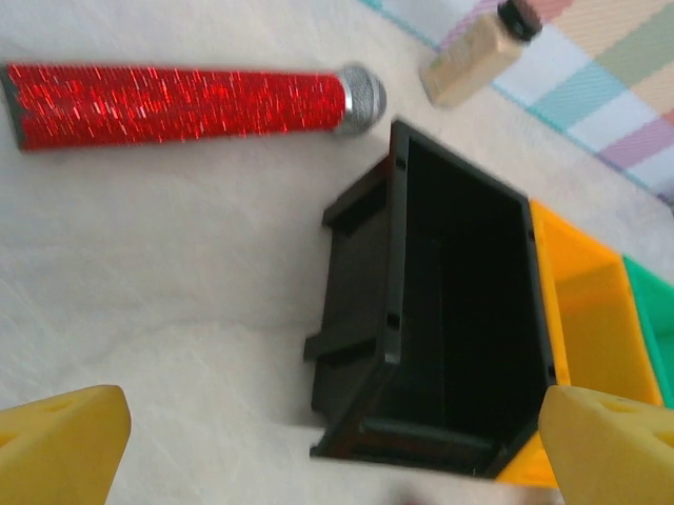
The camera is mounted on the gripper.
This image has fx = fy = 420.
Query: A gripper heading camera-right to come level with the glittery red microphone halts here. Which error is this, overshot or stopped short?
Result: overshot
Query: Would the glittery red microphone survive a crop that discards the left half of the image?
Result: no
